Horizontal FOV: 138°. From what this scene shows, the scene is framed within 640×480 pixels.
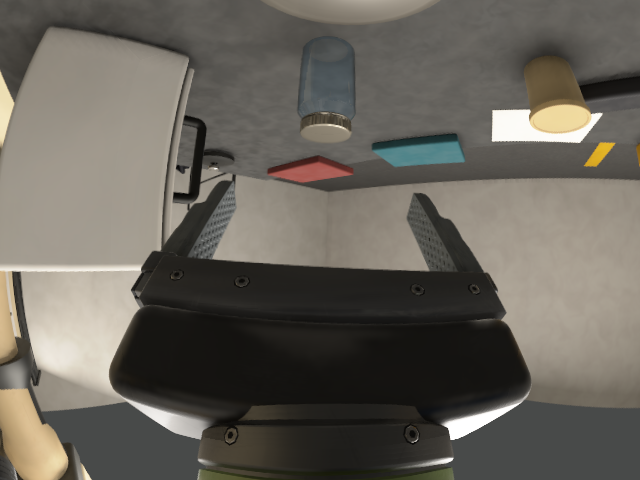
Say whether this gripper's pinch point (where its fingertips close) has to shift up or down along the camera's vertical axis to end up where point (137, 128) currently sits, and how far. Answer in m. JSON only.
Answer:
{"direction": "up", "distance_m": 0.117}

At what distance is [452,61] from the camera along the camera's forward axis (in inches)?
11.81

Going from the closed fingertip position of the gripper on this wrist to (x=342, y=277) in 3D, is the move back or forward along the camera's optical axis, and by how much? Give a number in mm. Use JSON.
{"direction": "back", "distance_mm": 86}

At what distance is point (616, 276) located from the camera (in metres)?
2.107

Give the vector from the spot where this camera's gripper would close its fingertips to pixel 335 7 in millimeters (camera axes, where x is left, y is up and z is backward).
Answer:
(-11, 172, -3)

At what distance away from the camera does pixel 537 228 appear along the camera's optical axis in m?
3.083

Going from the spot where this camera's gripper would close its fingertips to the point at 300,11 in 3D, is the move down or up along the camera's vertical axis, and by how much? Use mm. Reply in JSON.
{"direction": "up", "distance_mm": 173}

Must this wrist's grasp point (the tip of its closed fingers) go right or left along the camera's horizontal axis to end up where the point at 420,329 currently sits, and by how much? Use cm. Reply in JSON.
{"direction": "right", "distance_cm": 2.3}

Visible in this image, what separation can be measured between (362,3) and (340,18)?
28 millimetres

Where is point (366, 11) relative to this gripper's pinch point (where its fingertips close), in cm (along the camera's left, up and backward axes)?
(-3.8, 17.1, -0.5)

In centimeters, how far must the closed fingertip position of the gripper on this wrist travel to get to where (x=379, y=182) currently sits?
476.8

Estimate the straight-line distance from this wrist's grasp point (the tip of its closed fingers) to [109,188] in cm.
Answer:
27.0

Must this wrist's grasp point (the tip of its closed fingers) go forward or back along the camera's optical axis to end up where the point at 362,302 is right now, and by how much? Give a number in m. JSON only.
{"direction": "back", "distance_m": 0.093}

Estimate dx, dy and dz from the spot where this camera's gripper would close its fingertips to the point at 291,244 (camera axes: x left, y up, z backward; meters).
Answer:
(0.559, -0.113, -5.016)

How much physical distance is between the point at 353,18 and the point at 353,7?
0.014 meters

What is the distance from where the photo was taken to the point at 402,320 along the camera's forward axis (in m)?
0.065

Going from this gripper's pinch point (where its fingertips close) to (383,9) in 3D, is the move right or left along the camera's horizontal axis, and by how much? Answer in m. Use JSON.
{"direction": "right", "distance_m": 0.052}

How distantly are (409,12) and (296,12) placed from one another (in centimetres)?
9.9

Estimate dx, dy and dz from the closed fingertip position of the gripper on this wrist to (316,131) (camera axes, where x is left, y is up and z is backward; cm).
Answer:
(0.7, 10.8, -14.7)

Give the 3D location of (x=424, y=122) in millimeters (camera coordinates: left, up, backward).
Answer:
(-237, 266, -531)
